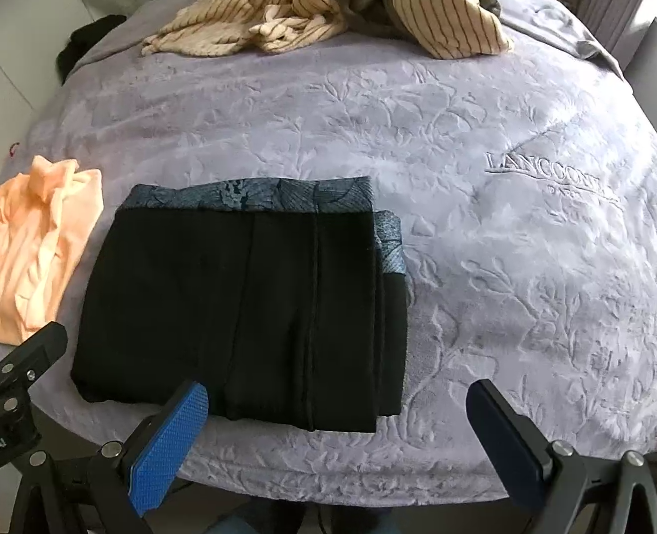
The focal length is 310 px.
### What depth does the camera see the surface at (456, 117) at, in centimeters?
33.9 centimeters

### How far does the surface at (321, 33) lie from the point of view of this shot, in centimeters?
44.7 centimeters

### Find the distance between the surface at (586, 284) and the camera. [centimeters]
22.5 centimeters

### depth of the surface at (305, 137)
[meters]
0.345 meters

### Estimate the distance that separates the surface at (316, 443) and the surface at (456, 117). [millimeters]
394 millimeters

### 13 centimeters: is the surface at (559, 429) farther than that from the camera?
yes

